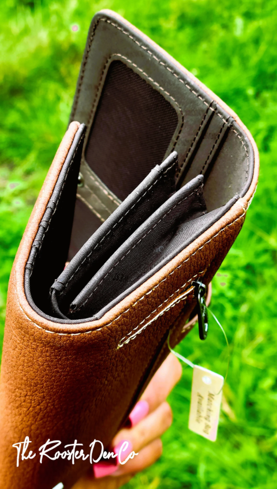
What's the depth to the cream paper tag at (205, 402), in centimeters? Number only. 38.5
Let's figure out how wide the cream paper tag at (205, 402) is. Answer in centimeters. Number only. 2.0
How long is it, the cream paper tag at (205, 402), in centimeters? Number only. 4.5
